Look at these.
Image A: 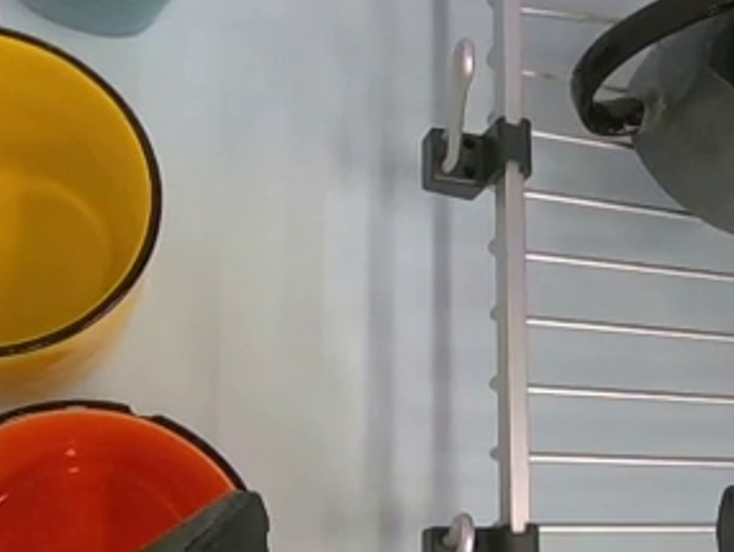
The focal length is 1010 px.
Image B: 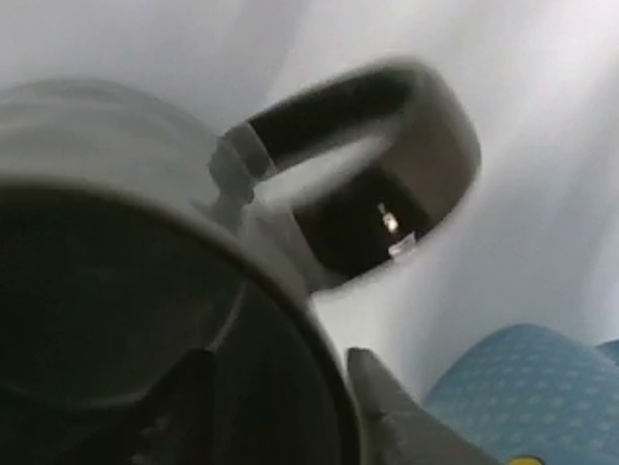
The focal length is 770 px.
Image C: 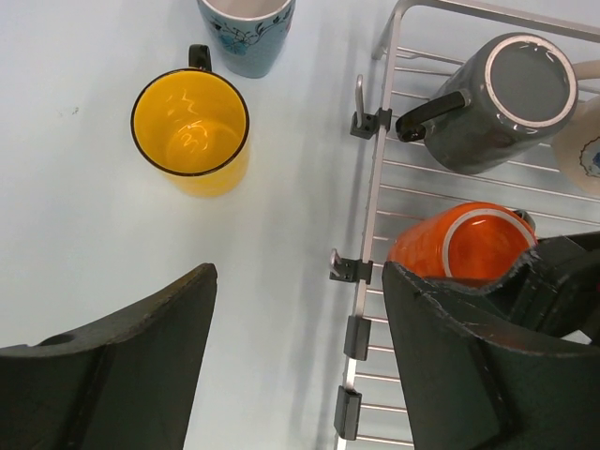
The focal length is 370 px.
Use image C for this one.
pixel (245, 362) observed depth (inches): 13.1
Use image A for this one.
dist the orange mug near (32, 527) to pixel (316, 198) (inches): 5.9
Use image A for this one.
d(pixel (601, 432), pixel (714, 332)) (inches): 2.8
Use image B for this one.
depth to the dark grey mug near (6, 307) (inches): 6.7
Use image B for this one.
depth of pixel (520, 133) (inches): 7.3
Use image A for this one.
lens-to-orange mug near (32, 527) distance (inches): 12.3
